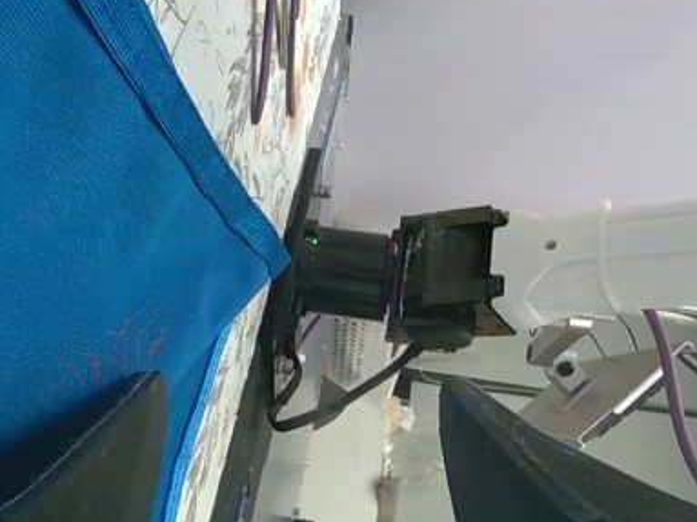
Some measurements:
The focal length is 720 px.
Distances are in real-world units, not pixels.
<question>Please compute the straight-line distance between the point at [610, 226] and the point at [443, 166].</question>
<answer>Approximately 38.1 cm.</answer>
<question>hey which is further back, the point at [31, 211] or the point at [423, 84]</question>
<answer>The point at [423, 84].</answer>
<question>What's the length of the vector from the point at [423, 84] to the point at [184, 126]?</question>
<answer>Approximately 60.3 cm.</answer>
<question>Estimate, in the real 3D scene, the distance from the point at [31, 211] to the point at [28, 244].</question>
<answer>Approximately 0.5 cm.</answer>
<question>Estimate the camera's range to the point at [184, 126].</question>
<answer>Approximately 14.5 cm.</answer>
